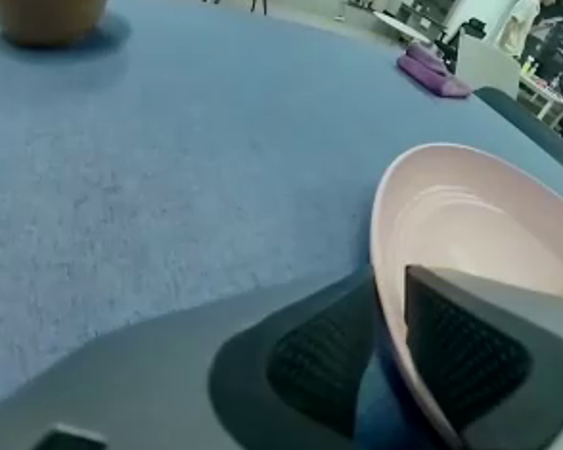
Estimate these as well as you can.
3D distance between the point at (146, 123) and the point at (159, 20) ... 16.8 cm
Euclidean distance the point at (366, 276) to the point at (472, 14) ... 490.3 cm
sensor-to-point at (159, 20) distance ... 25.2 cm
